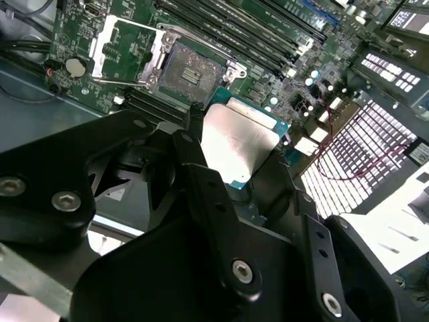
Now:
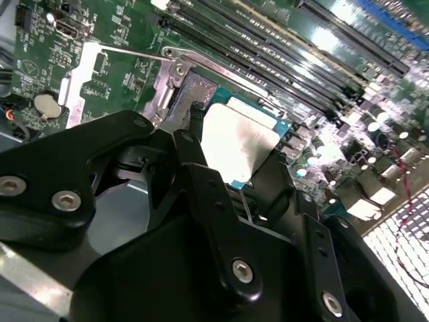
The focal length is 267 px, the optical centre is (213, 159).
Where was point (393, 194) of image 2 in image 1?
[327, 133]
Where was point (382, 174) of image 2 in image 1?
[319, 119]
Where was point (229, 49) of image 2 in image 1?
[203, 24]
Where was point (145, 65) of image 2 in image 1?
[145, 37]
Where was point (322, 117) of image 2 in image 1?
[272, 76]
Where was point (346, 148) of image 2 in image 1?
[293, 101]
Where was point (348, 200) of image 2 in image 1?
[296, 140]
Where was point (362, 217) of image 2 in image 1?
[306, 152]
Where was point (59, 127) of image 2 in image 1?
[82, 85]
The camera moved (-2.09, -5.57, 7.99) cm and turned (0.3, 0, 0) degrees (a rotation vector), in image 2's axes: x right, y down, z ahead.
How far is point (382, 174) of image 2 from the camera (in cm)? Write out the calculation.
In image 1: (319, 119)
Lens distortion: small
Without the rotation = (319, 119) rotated by (-0.3, 0, 0) degrees = (319, 120)
Parallax in x = 319 - 382 = -63 px
Pixels from centre = 319 - 213 = 106 px
Depth = (focal length · move right - pixels from centre · move ahead) / parallax = (267 · (-2.09) - 106 · 7.99) / (-63) = (-558.03 - 846.94) / (-63) = -1404.97 / (-63) = 22.3 cm
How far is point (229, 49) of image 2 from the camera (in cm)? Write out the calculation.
In image 1: (203, 24)
Lens distortion: small
Without the rotation = (203, 24) rotated by (-0.3, 0, 0) degrees = (203, 26)
Parallax in x = 203 - 229 = -26 px
Pixels from centre = 203 - 213 = -10 px
Depth = (focal length · move right - pixels from centre · move ahead) / parallax = (267 · (-2.09) - (-10) · 7.99) / (-26) = (-558.03 - (-79.9)) / (-26) = -478.13 / (-26) = 18.4 cm
